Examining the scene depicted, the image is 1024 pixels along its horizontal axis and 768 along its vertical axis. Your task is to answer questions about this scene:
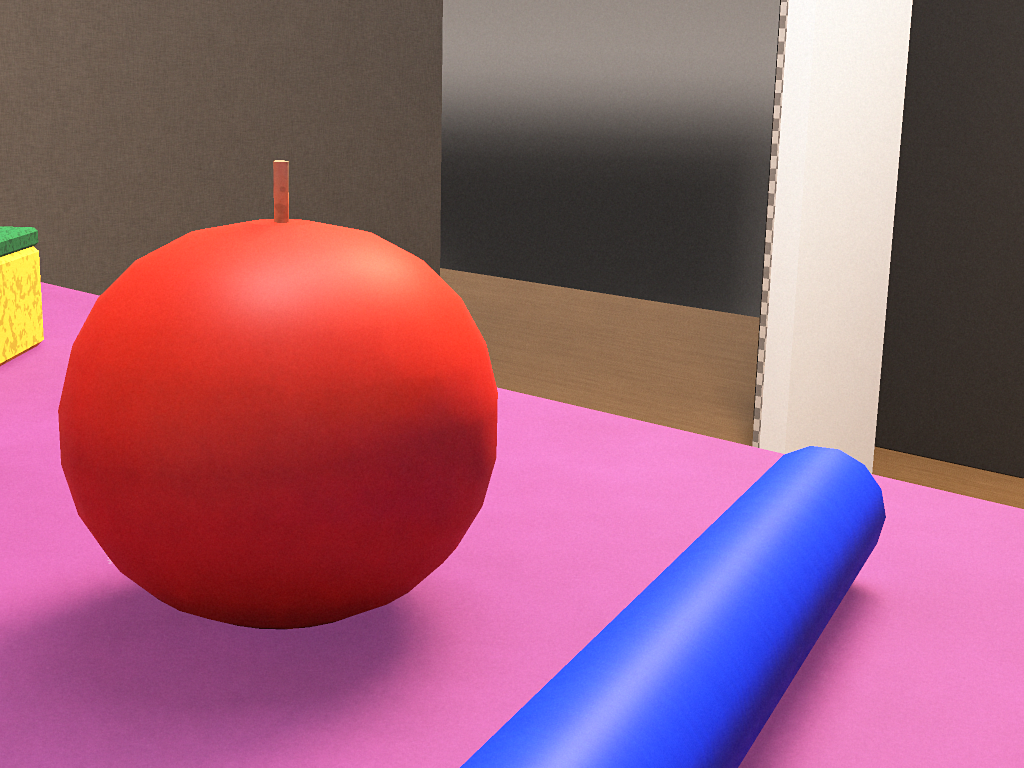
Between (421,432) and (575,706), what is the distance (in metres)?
0.067

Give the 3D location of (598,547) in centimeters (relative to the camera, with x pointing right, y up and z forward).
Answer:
(1.8, -3.4, 27.3)

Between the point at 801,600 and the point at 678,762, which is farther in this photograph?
the point at 801,600

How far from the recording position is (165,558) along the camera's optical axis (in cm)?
20.4

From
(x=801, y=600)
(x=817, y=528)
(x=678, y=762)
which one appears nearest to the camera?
(x=678, y=762)

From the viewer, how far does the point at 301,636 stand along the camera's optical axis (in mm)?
227

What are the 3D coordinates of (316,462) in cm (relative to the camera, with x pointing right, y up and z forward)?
(-2.9, -1.2, 19.7)

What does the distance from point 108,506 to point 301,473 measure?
0.033 m

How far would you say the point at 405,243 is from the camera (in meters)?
5.330

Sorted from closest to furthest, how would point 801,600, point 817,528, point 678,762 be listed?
point 678,762, point 801,600, point 817,528

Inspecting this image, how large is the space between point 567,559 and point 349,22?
4808mm

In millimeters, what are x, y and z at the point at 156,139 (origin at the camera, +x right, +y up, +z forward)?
(-1097, 754, 4107)

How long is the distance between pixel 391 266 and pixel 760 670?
87mm

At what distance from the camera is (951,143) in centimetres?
320.1

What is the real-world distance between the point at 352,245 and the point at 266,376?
31mm

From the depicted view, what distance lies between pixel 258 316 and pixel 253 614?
0.159 ft

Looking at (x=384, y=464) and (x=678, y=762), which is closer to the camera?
(x=678, y=762)

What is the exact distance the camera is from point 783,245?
1.435m

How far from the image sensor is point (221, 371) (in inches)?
7.71

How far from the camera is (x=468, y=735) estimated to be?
7.63 inches

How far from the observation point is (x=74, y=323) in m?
0.504

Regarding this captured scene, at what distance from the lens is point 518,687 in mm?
209
